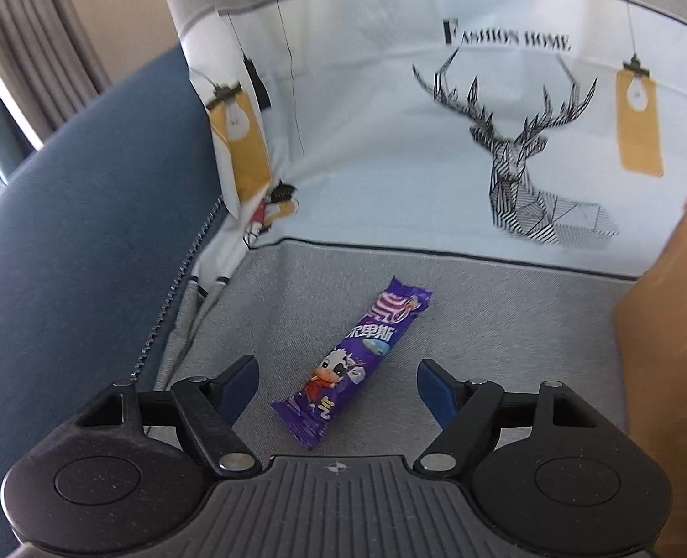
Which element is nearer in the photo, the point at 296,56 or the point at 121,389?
the point at 121,389

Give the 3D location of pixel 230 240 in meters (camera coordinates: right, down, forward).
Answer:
(-0.102, -0.035, 0.297)

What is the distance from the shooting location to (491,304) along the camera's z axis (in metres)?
0.217

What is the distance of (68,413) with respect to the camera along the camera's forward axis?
0.140m

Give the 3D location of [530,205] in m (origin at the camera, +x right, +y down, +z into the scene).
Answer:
(0.165, -0.065, 0.264)

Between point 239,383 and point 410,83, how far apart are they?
297 mm

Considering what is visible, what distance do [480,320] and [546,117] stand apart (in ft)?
0.702

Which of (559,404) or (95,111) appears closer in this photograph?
(559,404)

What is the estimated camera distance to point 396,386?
198 millimetres

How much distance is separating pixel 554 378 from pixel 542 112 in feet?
0.787

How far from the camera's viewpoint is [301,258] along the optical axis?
0.894ft

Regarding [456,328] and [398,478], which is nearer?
[398,478]

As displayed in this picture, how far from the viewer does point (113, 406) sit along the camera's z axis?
0.240 ft

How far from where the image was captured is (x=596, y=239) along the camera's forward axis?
8.96 inches

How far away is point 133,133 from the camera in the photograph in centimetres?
20.4

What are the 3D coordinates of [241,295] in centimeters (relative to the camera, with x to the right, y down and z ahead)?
(-8.1, 1.3, 26.4)

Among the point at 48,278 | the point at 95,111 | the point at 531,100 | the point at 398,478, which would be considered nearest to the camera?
the point at 398,478

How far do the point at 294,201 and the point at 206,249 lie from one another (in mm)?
98

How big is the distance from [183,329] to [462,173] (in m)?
0.275

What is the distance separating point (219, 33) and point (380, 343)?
0.298 metres

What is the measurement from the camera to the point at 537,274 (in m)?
0.223

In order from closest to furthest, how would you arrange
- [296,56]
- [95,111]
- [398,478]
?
1. [398,478]
2. [95,111]
3. [296,56]

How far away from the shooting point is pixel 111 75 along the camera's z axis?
1.740 ft
